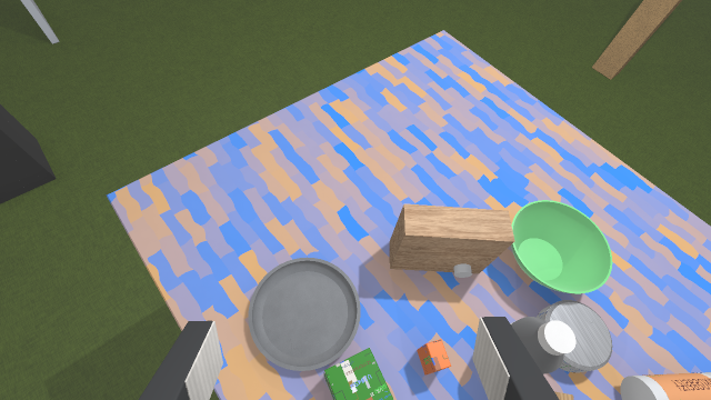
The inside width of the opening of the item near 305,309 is 13.2 centimetres.
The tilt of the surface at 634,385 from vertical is 0 degrees.
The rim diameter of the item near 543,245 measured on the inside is 13.2 centimetres.
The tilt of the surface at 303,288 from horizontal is 0 degrees.
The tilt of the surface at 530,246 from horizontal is 1 degree.
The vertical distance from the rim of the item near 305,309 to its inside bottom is 1.1 centimetres.
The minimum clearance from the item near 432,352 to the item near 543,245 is 14.9 centimetres.
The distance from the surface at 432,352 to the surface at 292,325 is 17.6 centimetres.
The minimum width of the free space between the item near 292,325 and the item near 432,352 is 7.9 centimetres.
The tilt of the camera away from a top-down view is 31 degrees.
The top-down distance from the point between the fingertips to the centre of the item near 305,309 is 9.7 centimetres.
